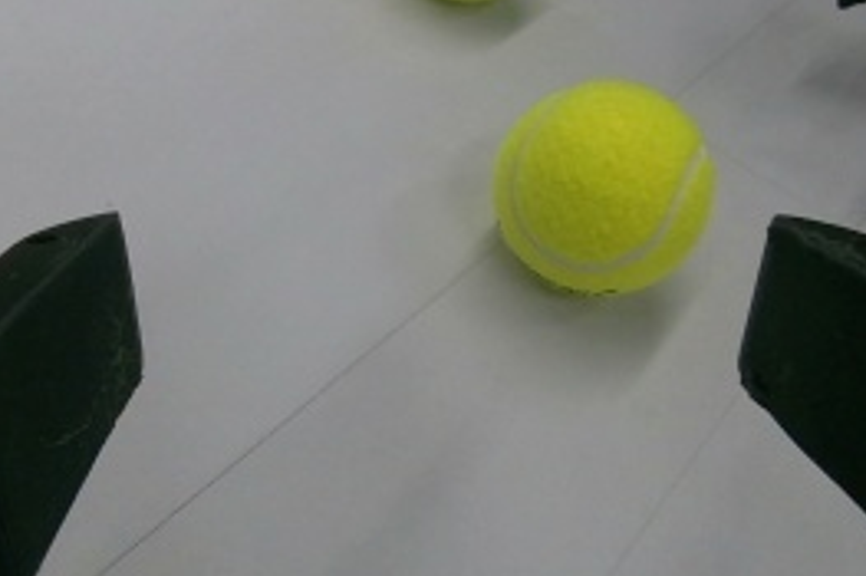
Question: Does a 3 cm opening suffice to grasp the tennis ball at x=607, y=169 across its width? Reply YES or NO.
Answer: NO.

